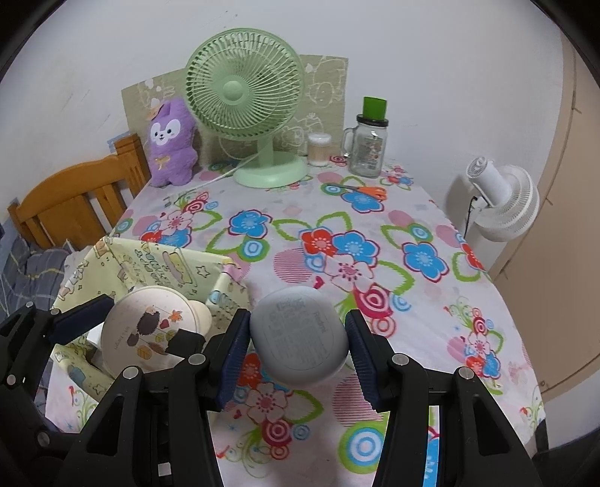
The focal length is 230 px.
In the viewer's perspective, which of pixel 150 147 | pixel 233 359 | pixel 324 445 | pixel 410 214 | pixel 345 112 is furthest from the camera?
pixel 345 112

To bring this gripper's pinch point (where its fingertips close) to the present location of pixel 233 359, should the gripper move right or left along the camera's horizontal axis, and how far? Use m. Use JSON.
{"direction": "left", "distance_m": 0.027}

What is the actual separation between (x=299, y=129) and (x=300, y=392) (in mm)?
573

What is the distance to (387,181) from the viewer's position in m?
0.49

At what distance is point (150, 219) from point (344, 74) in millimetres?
557

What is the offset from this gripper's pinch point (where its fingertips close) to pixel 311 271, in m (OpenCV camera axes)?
(0.016, -0.017, 0.171)

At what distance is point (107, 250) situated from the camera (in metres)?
0.21

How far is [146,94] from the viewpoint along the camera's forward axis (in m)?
0.39

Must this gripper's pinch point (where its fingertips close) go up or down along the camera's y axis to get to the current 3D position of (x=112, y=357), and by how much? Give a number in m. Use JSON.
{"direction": "down", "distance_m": 0.026}

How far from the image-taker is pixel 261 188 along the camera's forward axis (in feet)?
1.50

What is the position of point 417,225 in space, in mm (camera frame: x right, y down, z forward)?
(214, -55, 373)

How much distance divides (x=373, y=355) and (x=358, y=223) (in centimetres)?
32.0

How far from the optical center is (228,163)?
555mm

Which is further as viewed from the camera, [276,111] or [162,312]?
[276,111]

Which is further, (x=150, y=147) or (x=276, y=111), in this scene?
(x=150, y=147)

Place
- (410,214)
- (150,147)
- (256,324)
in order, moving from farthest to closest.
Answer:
(150,147) → (410,214) → (256,324)

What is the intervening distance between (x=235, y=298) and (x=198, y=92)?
353 mm

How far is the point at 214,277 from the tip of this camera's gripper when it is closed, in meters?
0.11

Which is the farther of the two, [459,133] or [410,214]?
[459,133]

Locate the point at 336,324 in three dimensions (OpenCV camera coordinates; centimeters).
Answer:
(1.8, 3.2, 10.4)

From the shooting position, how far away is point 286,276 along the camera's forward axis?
0.972 feet

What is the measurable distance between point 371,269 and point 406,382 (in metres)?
0.25

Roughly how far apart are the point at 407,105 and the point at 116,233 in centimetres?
78.4

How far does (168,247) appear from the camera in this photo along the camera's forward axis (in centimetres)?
19.6

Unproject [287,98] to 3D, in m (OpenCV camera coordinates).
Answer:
(-0.016, -0.253, 0.308)

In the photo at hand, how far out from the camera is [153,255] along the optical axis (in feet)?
0.67

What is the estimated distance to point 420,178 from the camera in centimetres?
65.7
